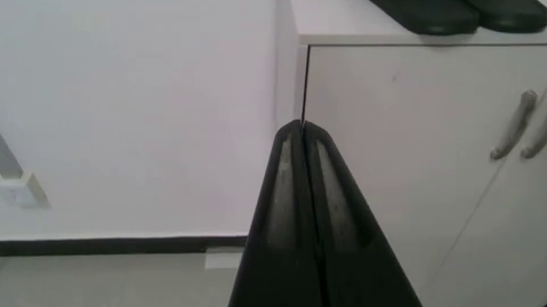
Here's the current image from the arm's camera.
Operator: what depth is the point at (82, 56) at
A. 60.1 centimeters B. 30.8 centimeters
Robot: A. 60.1 centimeters
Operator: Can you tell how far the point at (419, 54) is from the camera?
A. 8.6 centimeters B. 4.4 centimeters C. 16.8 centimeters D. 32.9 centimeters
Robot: D. 32.9 centimeters
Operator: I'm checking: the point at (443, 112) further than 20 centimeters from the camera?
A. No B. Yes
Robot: B. Yes
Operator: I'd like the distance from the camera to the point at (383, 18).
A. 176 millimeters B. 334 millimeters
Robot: B. 334 millimeters
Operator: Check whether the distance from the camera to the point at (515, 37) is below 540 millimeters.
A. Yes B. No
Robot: A. Yes
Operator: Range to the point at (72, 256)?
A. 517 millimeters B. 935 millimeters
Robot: B. 935 millimeters
